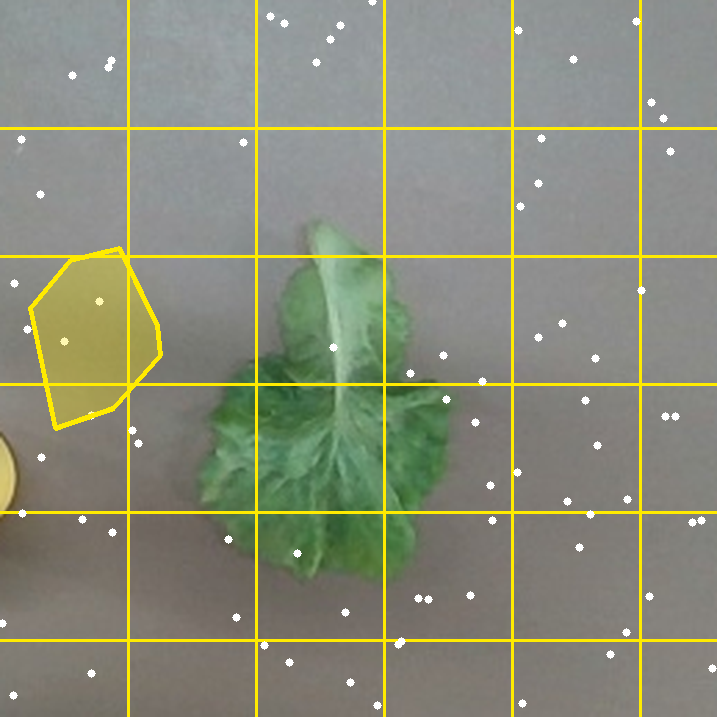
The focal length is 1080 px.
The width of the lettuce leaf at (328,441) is 4.3 inches.
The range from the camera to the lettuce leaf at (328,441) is 20.1 inches.
